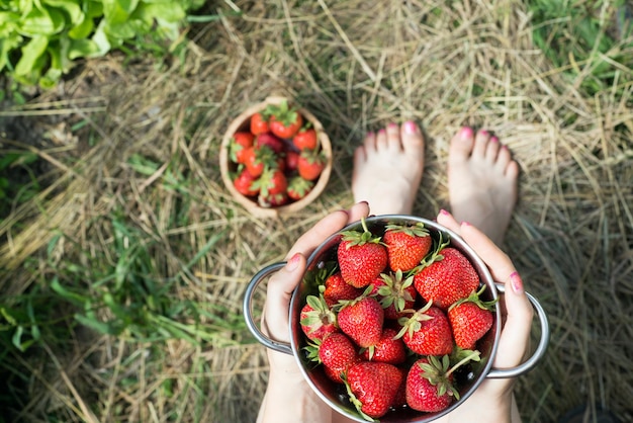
Query: open gripper how much for the strawberry at (433, 383)? Answer in a sentence.
Result: A gripper closing on the strawberry at (433, 383) needs an opening of about 0.041 m.
Query: Next: overall length of the strawberry at (433, 383). Answer in a sentence.
Result: The estimated length of the strawberry at (433, 383) is 0.068 m.
